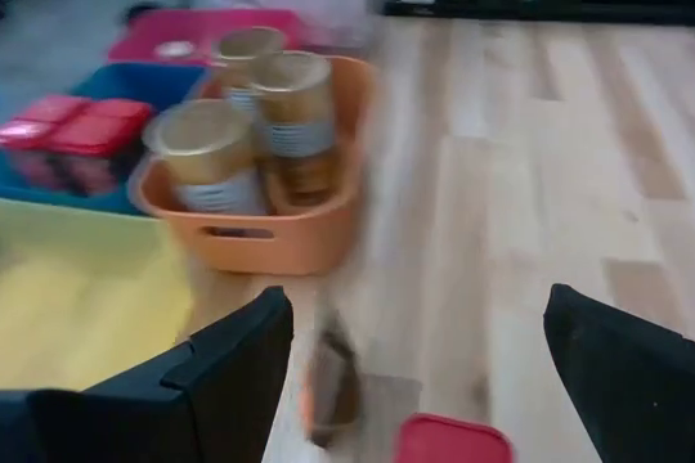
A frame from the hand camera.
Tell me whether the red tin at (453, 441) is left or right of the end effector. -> Right.
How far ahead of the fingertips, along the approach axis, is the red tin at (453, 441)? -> Roughly 33 mm.
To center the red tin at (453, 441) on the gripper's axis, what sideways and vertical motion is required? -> Right by 20 mm; down by 81 mm.
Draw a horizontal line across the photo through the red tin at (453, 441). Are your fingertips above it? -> Yes.
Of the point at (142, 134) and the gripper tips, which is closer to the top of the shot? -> The point at (142, 134).
